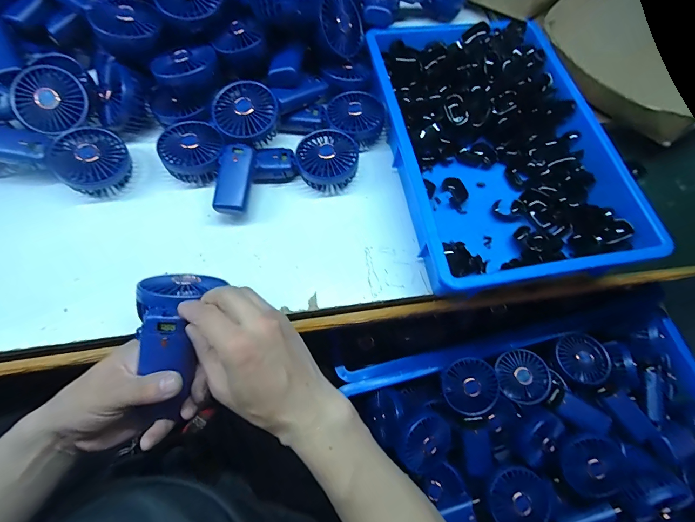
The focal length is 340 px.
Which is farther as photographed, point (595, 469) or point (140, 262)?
point (595, 469)

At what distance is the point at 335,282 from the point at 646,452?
21.63 inches

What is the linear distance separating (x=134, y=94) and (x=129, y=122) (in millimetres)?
38

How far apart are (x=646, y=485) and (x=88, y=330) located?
2.502 ft

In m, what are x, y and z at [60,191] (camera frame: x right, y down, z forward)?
(-0.400, -0.097, 0.477)

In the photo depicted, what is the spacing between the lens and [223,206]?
439 mm

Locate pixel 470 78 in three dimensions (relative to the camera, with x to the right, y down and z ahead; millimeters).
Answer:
(186, -277, 518)

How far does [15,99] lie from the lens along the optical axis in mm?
451

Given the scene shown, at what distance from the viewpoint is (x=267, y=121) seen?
0.469 metres

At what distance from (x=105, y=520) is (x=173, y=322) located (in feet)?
0.667

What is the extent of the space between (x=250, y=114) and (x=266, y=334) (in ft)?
1.093

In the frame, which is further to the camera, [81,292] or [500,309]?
[500,309]

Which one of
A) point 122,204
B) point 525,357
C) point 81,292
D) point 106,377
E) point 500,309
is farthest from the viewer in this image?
point 500,309

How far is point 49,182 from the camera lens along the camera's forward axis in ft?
1.590

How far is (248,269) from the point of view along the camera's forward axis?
445 millimetres

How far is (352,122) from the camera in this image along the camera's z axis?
50.9 cm

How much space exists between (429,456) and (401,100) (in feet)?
1.747

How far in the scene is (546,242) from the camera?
45.0 cm

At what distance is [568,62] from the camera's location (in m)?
0.561

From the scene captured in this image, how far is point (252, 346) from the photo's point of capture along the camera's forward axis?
24.4 cm

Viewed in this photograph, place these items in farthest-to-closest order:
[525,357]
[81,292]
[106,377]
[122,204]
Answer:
1. [525,357]
2. [122,204]
3. [81,292]
4. [106,377]

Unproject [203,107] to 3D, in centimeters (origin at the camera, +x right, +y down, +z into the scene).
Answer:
(-20.9, -22.2, 49.7)

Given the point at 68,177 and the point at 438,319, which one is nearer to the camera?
the point at 68,177
